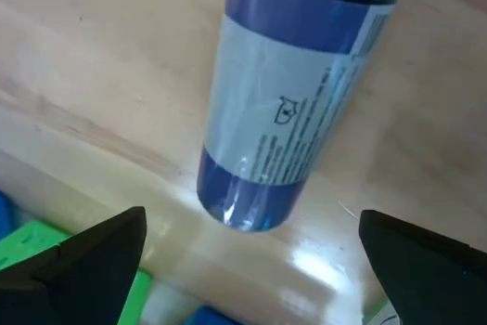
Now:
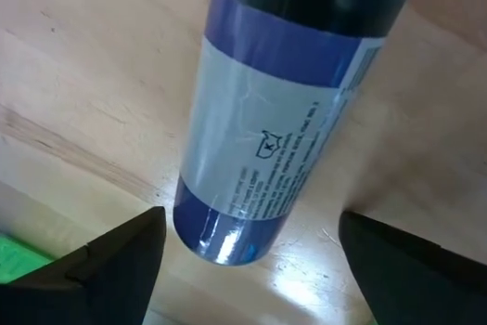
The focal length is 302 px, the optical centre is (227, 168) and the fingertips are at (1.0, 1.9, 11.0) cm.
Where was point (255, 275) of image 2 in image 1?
[273, 249]
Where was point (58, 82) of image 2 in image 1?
[86, 68]
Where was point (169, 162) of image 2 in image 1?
[190, 140]
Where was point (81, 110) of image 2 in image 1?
[108, 93]
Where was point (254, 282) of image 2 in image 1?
[272, 257]
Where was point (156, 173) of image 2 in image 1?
[178, 152]
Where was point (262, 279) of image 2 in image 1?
[281, 253]
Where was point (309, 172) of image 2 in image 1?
[323, 138]
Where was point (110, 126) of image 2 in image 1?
[135, 107]
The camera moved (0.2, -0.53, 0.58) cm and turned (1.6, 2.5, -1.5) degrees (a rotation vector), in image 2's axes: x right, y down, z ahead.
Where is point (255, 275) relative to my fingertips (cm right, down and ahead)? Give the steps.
Same point in image 1: (273, 249)
Lens distortion: small
Without the rotation = (273, 249) rotated by (-1.6, -2.5, 1.5) degrees = (258, 259)
Disparity in y = 259 - 275 = -16 px
Pixels from centre = 259 - 168 = 91 px
Depth = (focal length * move down - pixels from centre * move ahead) / disparity = (302 * (-0.53) - 91 * 0.58) / (-16) = (-160.06 - 52.78) / (-16) = -212.84 / (-16) = 13.3 cm
Right of the camera = (x - centre x) * depth / focal length = (255 - 227) * 13.3 / 302 = 1.2 cm
Down from the camera = (y - centre y) * depth / focal length = (275 - 168) * 13.3 / 302 = 4.7 cm
Offset = (right, down, depth) - fingertips = (1.2, 4.7, 13.3) - (1.0, 1.9, 11.0) = (0.2, 2.8, 2.3) cm
Would closing now pinch that exact spot? no
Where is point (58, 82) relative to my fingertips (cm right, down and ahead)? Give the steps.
Same point in image 1: (86, 68)
Lens distortion: small
Without the rotation = (86, 68) rotated by (-1.6, -2.5, 1.5) degrees = (74, 71)
Disparity in x = 74 - 58 = 16 px
Pixels from centre = 74 - 227 = -153 px
Depth = (focal length * move right - pixels from centre * move ahead) / disparity = (302 * 0.2 - (-153) * 0.58) / 16 = (60.4 - (-88.74)) / 16 = 149.14 / 16 = 9.3 cm
Right of the camera = (x - centre x) * depth / focal length = (58 - 227) * 9.3 / 302 = -5.2 cm
Down from the camera = (y - centre y) * depth / focal length = (82 - 168) * 9.3 / 302 = -2.6 cm
Offset = (right, down, depth) - fingertips = (-5.2, -2.6, 9.3) - (1.0, 1.9, 11.0) = (-6.2, -4.5, -1.7) cm
Would closing now pinch that exact spot? no
